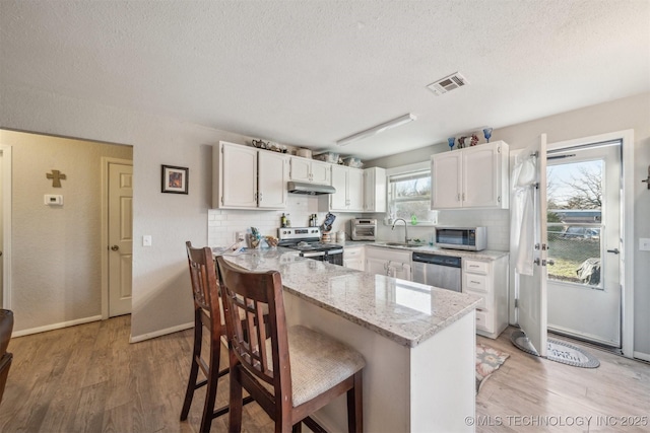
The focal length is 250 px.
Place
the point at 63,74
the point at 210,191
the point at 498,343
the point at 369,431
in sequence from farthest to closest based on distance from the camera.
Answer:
1. the point at 210,191
2. the point at 498,343
3. the point at 63,74
4. the point at 369,431

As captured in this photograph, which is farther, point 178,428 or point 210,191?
point 210,191

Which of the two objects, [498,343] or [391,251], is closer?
[498,343]

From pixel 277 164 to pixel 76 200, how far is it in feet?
8.29

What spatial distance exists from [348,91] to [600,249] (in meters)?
3.03

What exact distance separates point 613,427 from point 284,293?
7.26 ft

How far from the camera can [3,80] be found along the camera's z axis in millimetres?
2029

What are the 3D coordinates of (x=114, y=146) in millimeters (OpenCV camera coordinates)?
(-2849, -947, 3355)

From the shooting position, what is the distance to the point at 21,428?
5.06ft

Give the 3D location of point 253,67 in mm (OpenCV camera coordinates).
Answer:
(-548, -1142, 1899)

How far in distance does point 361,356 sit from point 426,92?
2230 millimetres

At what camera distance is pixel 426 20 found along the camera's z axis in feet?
4.74

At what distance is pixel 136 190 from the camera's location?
269cm

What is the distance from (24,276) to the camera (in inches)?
111

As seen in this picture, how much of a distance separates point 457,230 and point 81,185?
4781 mm

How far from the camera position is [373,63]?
6.04 ft

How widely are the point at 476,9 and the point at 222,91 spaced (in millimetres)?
1975

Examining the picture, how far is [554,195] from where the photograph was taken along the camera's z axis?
9.30 feet

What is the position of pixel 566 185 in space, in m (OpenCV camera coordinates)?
(2.69, -0.35, 2.77)

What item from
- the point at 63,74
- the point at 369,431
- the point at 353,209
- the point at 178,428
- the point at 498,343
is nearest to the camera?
the point at 369,431

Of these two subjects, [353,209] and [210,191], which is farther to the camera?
[353,209]

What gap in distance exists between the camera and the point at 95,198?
324 cm

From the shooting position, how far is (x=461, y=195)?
10.3ft
